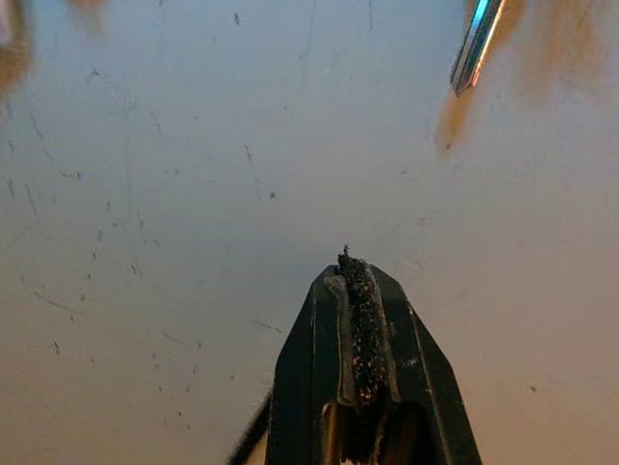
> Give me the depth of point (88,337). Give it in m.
approximately 0.183 m
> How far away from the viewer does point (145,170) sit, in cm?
approximately 14.4 cm
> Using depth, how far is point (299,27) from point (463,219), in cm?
approximately 7.5 cm
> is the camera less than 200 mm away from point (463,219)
yes
